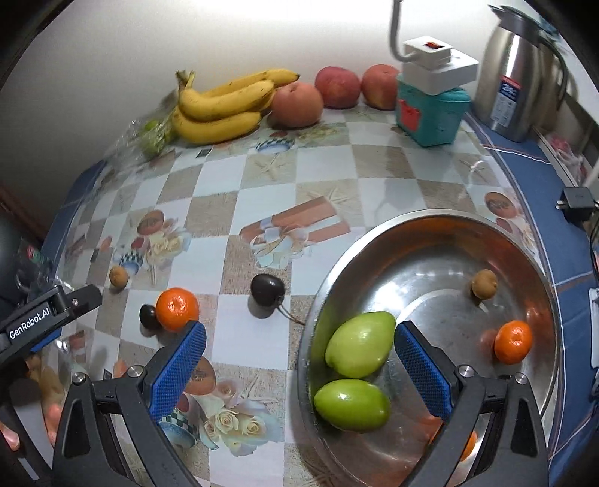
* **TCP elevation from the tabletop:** 1.8 inches.
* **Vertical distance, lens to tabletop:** 7.0 inches.
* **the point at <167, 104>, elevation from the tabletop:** 1.9 inches.
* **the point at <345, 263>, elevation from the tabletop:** 1.2 inches.
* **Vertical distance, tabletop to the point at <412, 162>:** 0.0 inches.
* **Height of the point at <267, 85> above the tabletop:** 2.3 inches.
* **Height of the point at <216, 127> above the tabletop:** 1.0 inches.
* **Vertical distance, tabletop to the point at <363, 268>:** 0.8 inches.
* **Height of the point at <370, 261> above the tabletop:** 0.8 inches.
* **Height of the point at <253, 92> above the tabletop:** 2.2 inches.
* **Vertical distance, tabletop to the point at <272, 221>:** 0.0 inches.
